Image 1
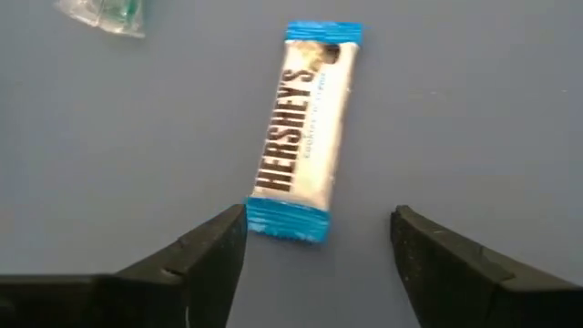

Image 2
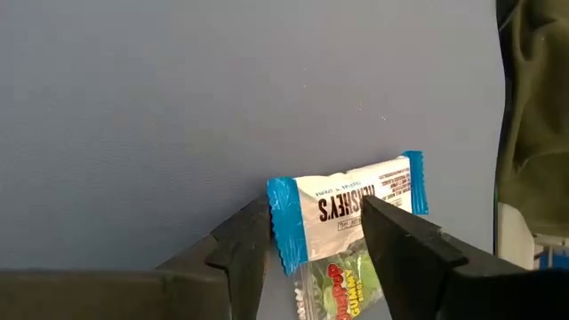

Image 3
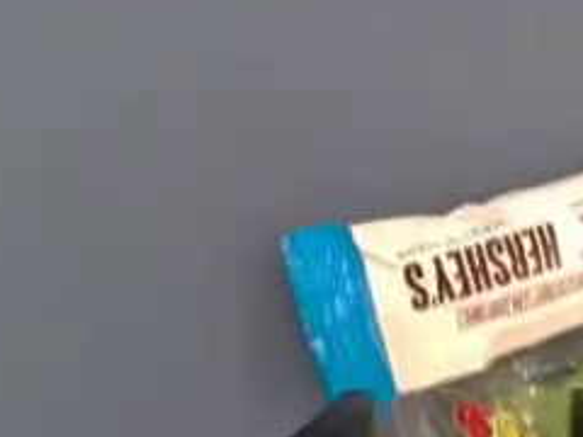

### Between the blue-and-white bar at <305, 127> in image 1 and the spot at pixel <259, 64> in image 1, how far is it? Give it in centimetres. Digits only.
4.4

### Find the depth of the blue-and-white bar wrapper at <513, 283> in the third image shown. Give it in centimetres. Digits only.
13.8

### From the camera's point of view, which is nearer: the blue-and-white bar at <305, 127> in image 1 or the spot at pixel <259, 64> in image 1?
blue-and-white bar at <305, 127> in image 1

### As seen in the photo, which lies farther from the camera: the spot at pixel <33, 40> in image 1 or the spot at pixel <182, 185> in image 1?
spot at pixel <33, 40> in image 1

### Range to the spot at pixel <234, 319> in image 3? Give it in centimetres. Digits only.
14.1

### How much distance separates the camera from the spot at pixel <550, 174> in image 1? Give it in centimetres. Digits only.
10.5

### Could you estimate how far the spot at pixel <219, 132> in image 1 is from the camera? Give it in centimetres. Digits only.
13.1

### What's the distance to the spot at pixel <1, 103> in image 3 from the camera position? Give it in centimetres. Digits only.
13.4

